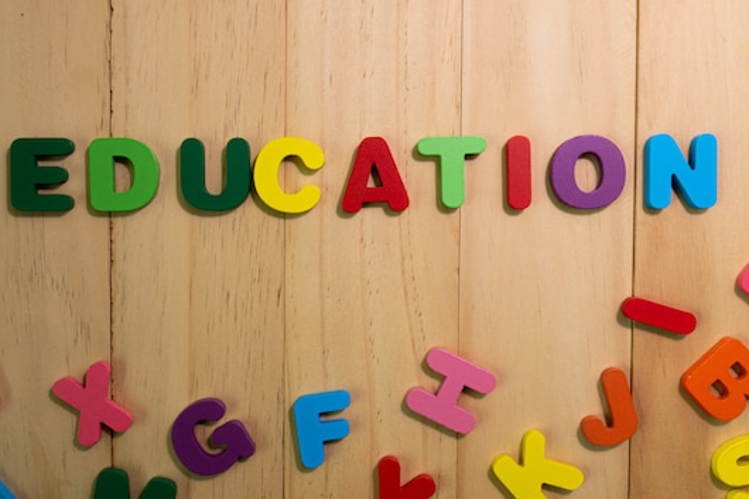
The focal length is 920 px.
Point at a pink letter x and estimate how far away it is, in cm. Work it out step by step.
Location: (93, 403)
Edge pixels: (71, 378), (116, 431)
Apparent span = √((116 − 71)² + (431 − 378)²) = 70 px
True span ≈ 2.9 cm
Distance from the camera = focal length × true span / apparent span = 920 × 2.9 / 70 = 38.1 cm
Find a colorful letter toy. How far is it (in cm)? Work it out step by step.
Location: (450, 390)
Edge pixels: (434, 421), (467, 361)
Apparent span = √((467 − 434)² + (421 − 361)²) = 68 px
True span ≈ 2.9 cm
Distance from the camera = focal length × true span / apparent span = 920 × 2.9 / 68 = 39.2 cm
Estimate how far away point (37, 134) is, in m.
0.39
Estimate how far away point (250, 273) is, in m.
0.39
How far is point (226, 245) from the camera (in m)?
0.39
